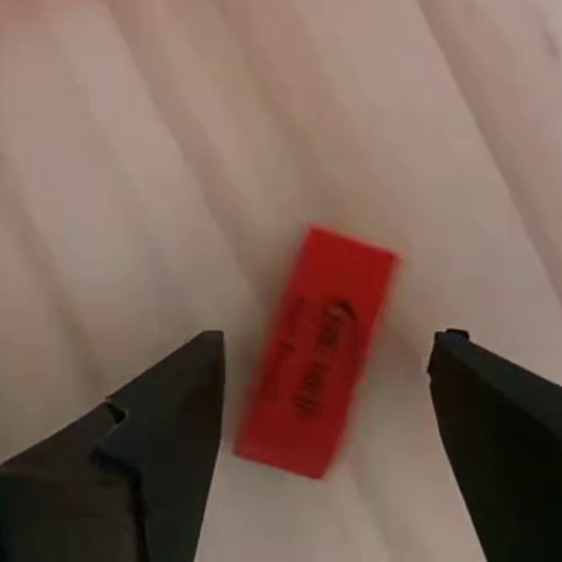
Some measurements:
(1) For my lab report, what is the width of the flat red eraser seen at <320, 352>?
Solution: 20 millimeters
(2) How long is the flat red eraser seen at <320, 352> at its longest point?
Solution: 47 millimeters
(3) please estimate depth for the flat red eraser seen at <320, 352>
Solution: 107 millimeters
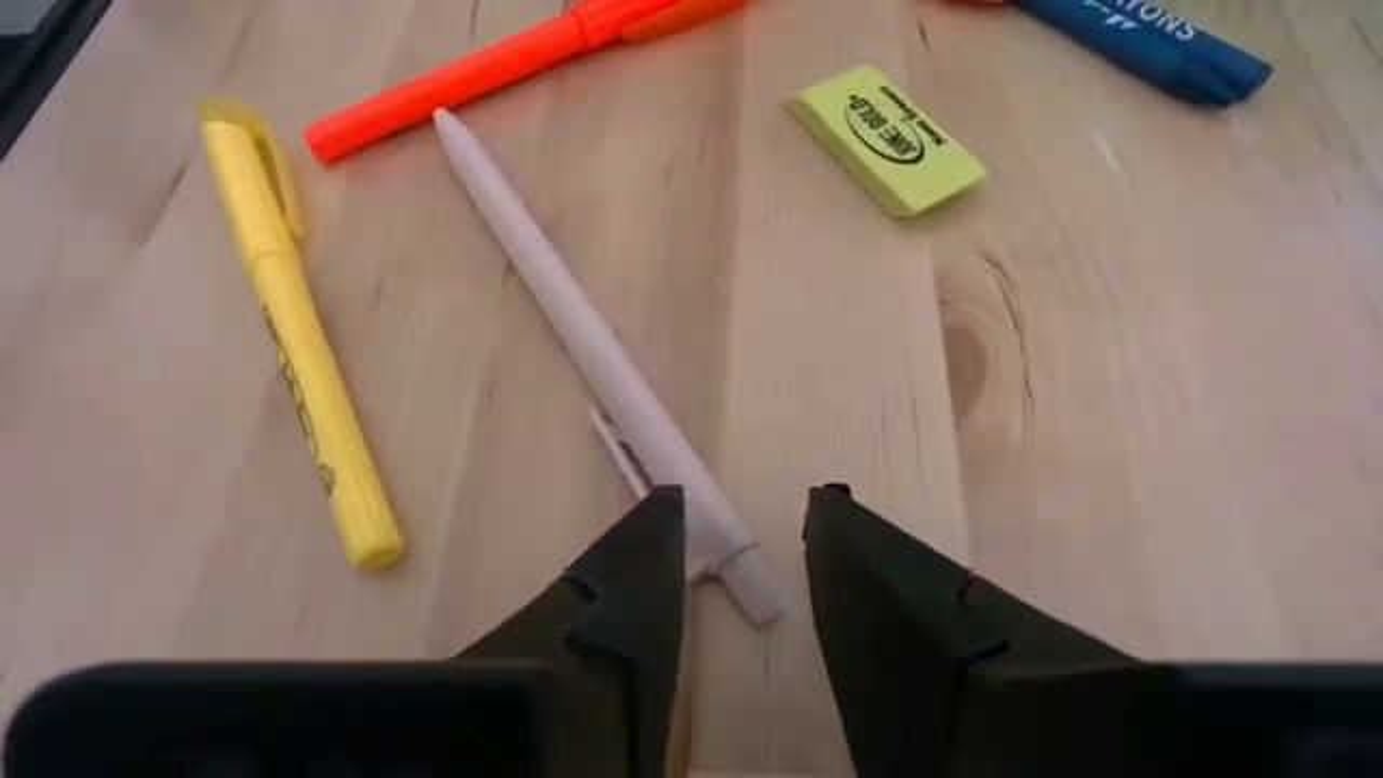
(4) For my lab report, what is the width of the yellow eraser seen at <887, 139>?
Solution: 22 millimeters
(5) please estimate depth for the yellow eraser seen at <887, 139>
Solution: 154 millimeters
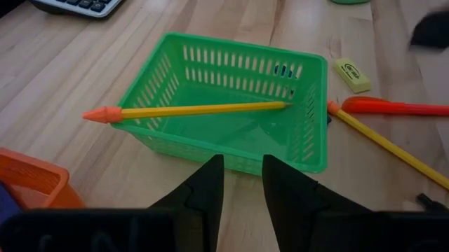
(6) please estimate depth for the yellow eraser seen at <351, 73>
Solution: 262 millimeters
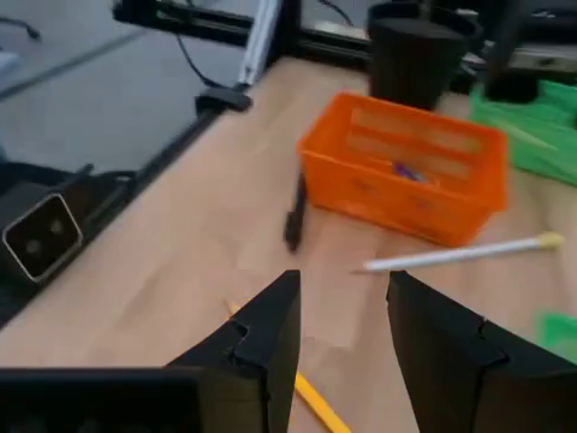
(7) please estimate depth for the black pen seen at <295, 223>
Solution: 297 millimeters
